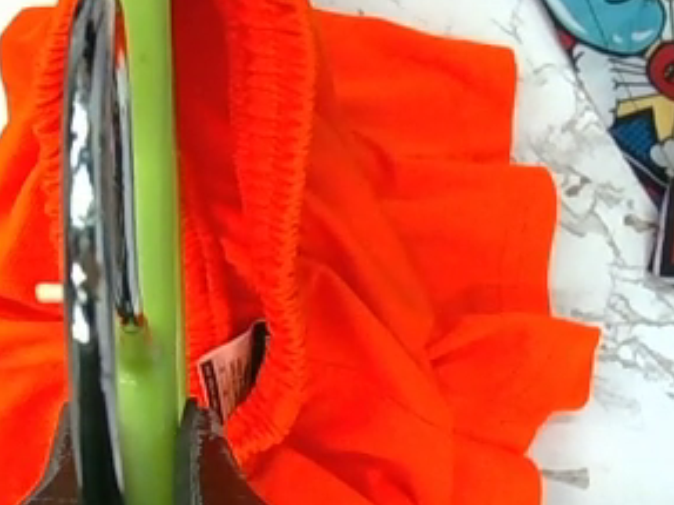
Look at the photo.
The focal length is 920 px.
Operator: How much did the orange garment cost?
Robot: Can't tell from the photo.
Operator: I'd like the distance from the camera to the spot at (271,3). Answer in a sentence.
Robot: The depth of the spot at (271,3) is 22 centimetres.
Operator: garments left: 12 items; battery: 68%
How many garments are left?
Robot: 12 items
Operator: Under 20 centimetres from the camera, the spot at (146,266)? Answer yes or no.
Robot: yes
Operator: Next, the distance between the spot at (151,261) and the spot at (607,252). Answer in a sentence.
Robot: Measured in 3D, the distance from the spot at (151,261) to the spot at (607,252) is 30 centimetres.
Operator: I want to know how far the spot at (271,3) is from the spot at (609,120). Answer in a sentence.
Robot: The distance from the spot at (271,3) to the spot at (609,120) is 24 centimetres.
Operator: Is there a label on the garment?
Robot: Yes, inside it.
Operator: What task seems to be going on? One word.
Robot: Folding
